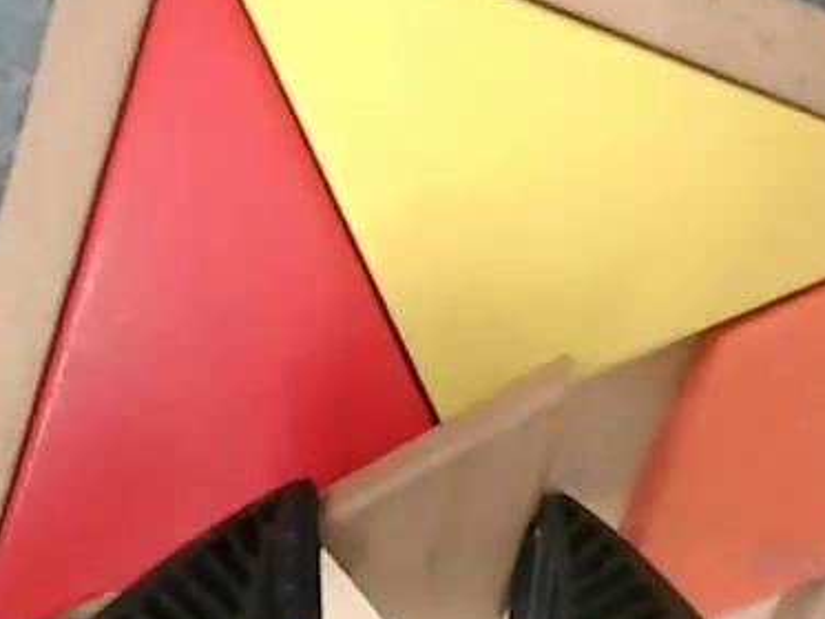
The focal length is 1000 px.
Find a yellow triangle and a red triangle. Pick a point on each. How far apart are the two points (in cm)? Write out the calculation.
Yellow triangle: at (567, 211), depth ≈ 11.9 cm
Red triangle: at (222, 319), depth ≈ 13.0 cm
Gap across the image ≈ 4.4 cm
Depth gap = 13.0 − 11.9 = 1.1 cm
Straight-line distance = √(gap across the image² + depth gap²) = √(4.4² + 1.1²) = 4.5 cm
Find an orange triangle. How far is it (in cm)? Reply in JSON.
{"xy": [808, 418], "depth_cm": 12.4}
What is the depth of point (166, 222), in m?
0.125
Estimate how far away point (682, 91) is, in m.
0.113
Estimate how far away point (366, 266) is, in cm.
12.5
